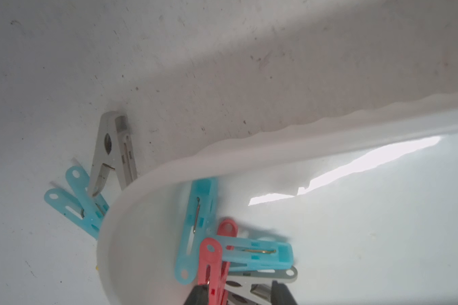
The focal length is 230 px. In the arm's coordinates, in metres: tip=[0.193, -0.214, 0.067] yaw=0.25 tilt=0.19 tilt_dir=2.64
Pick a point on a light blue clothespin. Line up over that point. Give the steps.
Light blue clothespin: pixel (202, 200)
Where the gripper would land: (233, 209)
Gap right in the picture ≈ -0.016 m
Gap up in the picture ≈ 0.013 m
Picture right, in the arm's axes = (cos(yaw), sin(yaw)) = (cos(0.25), sin(0.25)) = (0.969, 0.247)
Picture up, in the arm's axes = (-sin(yaw), cos(yaw)) = (-0.247, 0.969)
Move = gap right * picture right + gap up * picture up = -0.016 * (0.969, 0.247) + 0.013 * (-0.247, 0.969) = (-0.019, 0.009) m
New position = tip + move = (0.193, -0.214) + (-0.019, 0.009) = (0.174, -0.205) m
Length of the move = sqrt((-0.019)^2 + 0.009^2) = 0.021 m
Lined up already (within 0.02 m)? 0.021 >= 0.02, so no
